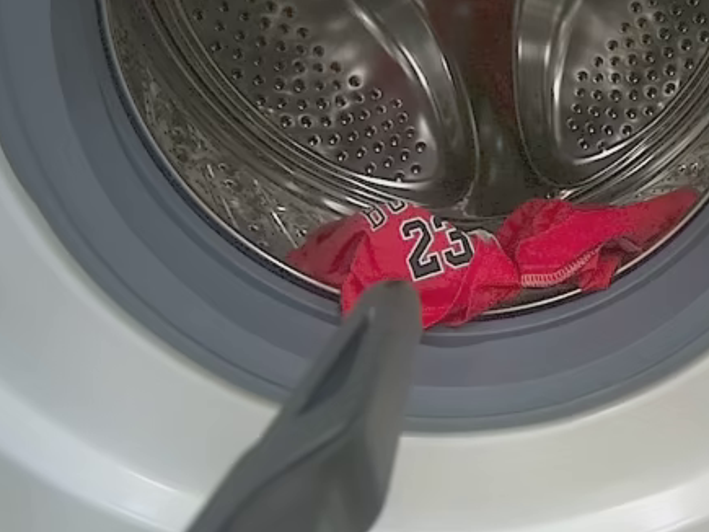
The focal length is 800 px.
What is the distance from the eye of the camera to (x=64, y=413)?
40.7 cm

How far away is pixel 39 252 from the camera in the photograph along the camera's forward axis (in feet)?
1.200

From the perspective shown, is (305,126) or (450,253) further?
(305,126)

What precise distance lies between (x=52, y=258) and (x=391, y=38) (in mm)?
385

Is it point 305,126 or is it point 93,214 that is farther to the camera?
point 305,126

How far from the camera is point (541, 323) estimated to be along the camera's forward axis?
409mm

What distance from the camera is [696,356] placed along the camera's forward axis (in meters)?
0.359

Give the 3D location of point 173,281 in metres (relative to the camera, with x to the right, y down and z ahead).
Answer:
(-0.073, 0.007, 0.368)

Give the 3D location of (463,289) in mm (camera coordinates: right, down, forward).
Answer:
(59, 14, 428)

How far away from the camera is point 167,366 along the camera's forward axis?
39.0 centimetres

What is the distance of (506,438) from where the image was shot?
396 millimetres

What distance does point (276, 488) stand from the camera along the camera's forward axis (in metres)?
0.080

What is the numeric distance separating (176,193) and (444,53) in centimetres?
32.6

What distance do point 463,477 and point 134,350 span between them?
0.167 meters

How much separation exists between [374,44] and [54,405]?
396 millimetres

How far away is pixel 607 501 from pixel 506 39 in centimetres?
39.2

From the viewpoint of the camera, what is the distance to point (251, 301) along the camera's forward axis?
1.331 ft

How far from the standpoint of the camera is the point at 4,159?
1.132 ft

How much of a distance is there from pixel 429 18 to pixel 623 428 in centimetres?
39.8

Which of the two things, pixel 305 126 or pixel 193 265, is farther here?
pixel 305 126

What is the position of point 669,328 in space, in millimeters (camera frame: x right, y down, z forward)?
(146, 31, 352)
